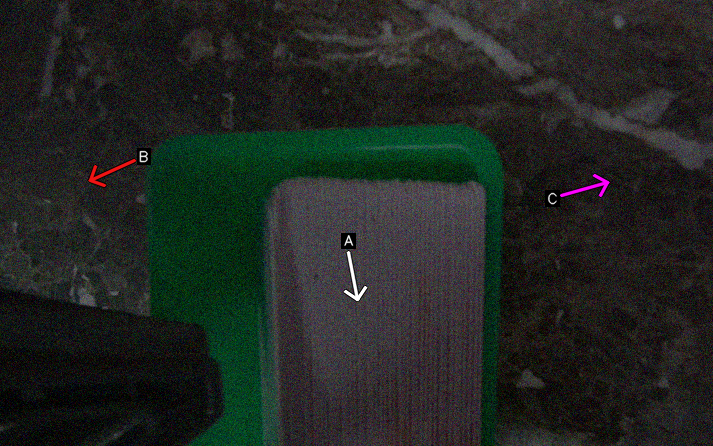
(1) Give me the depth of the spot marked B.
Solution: 19.1 cm.
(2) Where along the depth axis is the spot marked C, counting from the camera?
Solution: 10.8 cm.
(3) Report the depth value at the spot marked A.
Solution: 9.3 cm.
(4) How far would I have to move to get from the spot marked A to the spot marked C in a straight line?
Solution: 8.0 cm.
